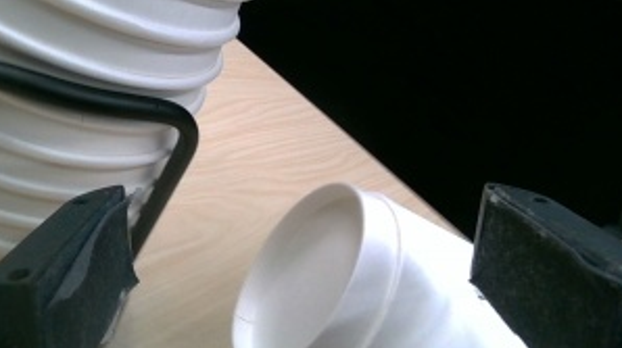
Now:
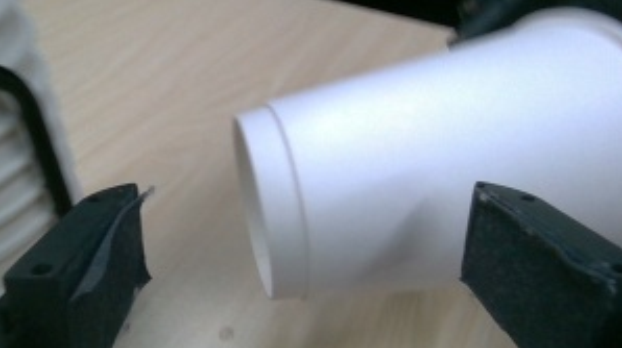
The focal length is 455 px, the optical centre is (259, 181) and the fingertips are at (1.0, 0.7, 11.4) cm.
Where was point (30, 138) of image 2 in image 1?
[161, 172]
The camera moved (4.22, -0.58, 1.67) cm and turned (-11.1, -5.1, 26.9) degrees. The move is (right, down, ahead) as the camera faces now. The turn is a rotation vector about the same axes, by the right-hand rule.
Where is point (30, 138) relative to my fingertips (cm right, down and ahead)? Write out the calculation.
Match in image 1: (161, 172)
Lens distortion: small
With the camera's turn undone = (161, 172) rotated by (11.1, 5.1, -26.9) degrees = (186, 123)
Parallax in x = 186 - 30 = 156 px
Pixels from centre = 186 - 259 = -73 px
Depth = (focal length * move right - pixels from centre * move ahead) / parallax = (455 * 4.22 - (-73) * 1.67) / 156 = (1920.1 - (-121.91)) / 156 = 2042.01 / 156 = 13.1 cm
Right of the camera = (x - centre x) * depth / focal length = (30 - 259) * 13.1 / 455 = -6.6 cm
Down from the camera = (y - centre y) * depth / focal length = (138 - 181) * 13.1 / 455 = -1.2 cm
From the fingertips = (right, down, depth) - fingertips = (-6.6, -1.2, 13.1) - (1.0, 0.7, 11.4) = (-7.6, -1.9, 1.7) cm
Would the fingertips close on that exact spot? no
